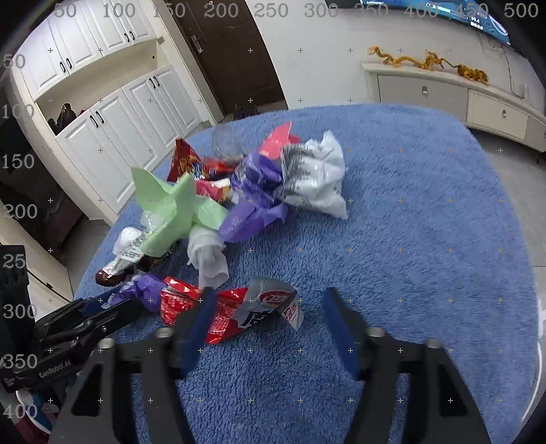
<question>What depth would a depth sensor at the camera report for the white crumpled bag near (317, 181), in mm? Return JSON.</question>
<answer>{"answer_mm": 149}</answer>
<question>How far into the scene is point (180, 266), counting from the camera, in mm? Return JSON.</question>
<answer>{"answer_mm": 194}</answer>
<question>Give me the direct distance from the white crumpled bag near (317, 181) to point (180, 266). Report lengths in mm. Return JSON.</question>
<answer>{"answer_mm": 149}</answer>
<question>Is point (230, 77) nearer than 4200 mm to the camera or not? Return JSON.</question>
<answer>{"answer": true}</answer>
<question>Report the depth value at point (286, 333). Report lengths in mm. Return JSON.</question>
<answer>{"answer_mm": 125}</answer>
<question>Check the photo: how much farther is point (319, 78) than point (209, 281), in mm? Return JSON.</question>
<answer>{"answer_mm": 939}</answer>
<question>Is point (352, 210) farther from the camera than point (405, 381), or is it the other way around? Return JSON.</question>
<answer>{"answer": "point (352, 210)"}</answer>
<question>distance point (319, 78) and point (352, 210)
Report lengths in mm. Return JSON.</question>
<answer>{"answer_mm": 1436}</answer>
